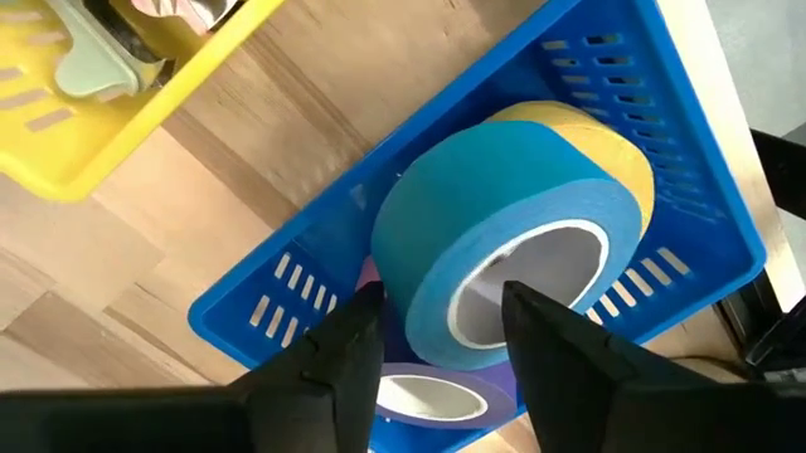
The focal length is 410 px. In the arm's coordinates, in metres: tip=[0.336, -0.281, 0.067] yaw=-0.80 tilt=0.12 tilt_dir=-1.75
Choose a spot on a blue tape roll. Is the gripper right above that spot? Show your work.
Blue tape roll: pixel (504, 239)
Spot straight below the gripper: (450, 295)
Gap right in the picture: about 0.009 m
Gap up in the picture: about 0.022 m
Picture right, in the arm's axes = (cos(yaw), sin(yaw)) = (cos(-0.80), sin(-0.80)) = (0.697, -0.717)
Picture up, in the arm's axes = (-sin(yaw), cos(yaw)) = (0.717, 0.697)
Move = gap right * picture right + gap up * picture up = 0.009 * (0.697, -0.717) + 0.022 * (0.717, 0.697) = (0.022, 0.009) m
Target = tip + move = (0.336, -0.281) + (0.022, 0.009) = (0.358, -0.272) m
Length of the move = sqrt(0.022^2 + 0.009^2) = 0.024 m
Lined up (within 0.02 m)? 0.024 >= 0.02, so no
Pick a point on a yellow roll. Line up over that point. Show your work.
Yellow roll: pixel (605, 151)
Spot straight below the gripper: (450, 295)
Gap right in the picture: about 0.047 m
Gap up in the picture: about 0.033 m
Picture right, in the arm's axes = (cos(yaw), sin(yaw)) = (cos(-0.80), sin(-0.80)) = (0.697, -0.717)
Picture up, in the arm's axes = (-sin(yaw), cos(yaw)) = (0.717, 0.697)
Move = gap right * picture right + gap up * picture up = 0.047 * (0.697, -0.717) + 0.033 * (0.717, 0.697) = (0.056, -0.011) m
Target = tip + move = (0.336, -0.281) + (0.056, -0.011) = (0.392, -0.292) m
Length of the move = sqrt(0.056^2 + (-0.011)^2) = 0.057 m
Already lined up (within 0.02 m)? 0.057 >= 0.02, so no
